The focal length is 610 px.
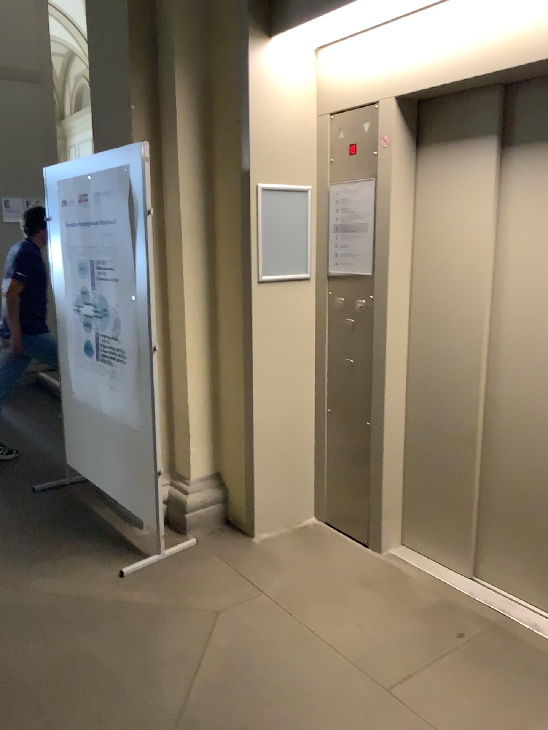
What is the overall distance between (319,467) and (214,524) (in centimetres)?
64

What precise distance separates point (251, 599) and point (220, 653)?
37cm

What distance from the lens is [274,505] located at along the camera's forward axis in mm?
3223

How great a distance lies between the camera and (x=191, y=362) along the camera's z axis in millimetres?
3262

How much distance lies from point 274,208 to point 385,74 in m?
0.76

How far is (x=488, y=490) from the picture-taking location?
2.66 m

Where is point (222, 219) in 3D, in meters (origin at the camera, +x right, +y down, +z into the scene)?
(-0.26, -0.71, 3.02)

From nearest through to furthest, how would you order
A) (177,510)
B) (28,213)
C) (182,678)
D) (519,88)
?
1. (182,678)
2. (519,88)
3. (177,510)
4. (28,213)

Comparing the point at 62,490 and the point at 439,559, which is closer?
the point at 439,559

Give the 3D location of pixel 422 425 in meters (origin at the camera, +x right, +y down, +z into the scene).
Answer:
(0.70, 0.29, 2.88)

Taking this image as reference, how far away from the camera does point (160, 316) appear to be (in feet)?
10.6

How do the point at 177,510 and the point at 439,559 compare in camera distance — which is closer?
the point at 439,559

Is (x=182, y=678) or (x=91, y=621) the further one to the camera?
(x=91, y=621)

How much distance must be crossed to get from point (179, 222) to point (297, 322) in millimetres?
783

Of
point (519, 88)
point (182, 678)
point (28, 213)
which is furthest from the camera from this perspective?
point (28, 213)

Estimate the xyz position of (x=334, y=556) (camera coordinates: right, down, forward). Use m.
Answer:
(0.29, 0.94, 2.98)

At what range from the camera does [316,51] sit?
9.34 feet

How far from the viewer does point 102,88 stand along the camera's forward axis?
10.6 feet

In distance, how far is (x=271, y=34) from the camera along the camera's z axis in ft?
9.02

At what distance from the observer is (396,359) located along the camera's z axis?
2844 millimetres

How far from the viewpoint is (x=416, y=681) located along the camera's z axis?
2.12m

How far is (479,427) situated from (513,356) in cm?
35

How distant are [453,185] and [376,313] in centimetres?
64
